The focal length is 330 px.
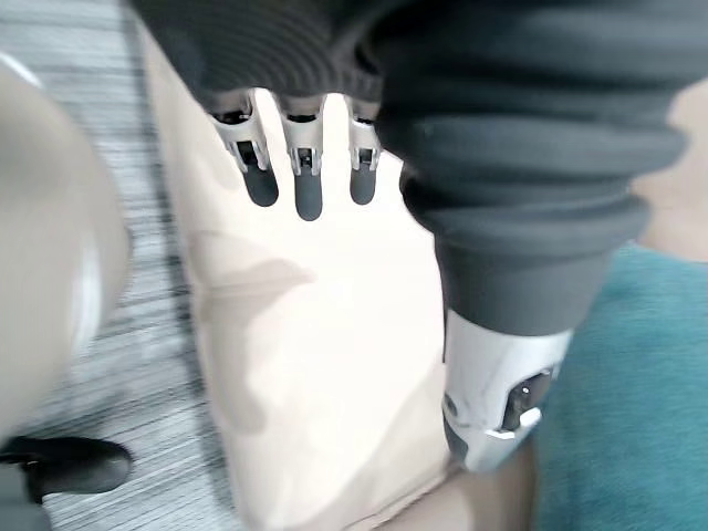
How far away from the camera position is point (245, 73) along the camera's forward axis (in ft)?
0.25

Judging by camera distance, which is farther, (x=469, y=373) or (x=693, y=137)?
(x=693, y=137)

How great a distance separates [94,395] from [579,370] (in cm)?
59.8

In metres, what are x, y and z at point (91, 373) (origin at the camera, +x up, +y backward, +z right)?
(-0.143, -0.478, -0.385)

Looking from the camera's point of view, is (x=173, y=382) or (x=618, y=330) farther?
(x=173, y=382)

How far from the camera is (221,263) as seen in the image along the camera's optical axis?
24.4 centimetres

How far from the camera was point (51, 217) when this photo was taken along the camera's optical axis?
16.7 cm

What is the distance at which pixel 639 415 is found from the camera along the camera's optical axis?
0.670 ft

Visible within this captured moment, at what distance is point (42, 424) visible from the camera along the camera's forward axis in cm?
44.9

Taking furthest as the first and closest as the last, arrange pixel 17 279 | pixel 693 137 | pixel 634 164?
pixel 693 137
pixel 17 279
pixel 634 164

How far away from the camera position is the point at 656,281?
245mm

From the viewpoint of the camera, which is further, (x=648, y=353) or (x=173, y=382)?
(x=173, y=382)

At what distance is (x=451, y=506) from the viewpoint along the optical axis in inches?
9.67

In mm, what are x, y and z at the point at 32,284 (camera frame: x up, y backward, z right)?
(-6, -158, -155)

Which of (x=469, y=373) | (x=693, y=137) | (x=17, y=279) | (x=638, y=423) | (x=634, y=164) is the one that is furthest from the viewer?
(x=693, y=137)

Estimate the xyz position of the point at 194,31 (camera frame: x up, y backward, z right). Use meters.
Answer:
(0.047, -0.066, -0.033)

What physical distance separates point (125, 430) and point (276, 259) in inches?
18.18

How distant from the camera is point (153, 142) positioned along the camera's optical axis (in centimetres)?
53.0

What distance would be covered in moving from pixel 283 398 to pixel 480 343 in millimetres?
191

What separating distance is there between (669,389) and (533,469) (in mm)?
123

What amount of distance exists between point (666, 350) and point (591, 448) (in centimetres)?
7.9

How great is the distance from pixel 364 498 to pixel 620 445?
0.16 metres

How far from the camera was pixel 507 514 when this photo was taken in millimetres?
251
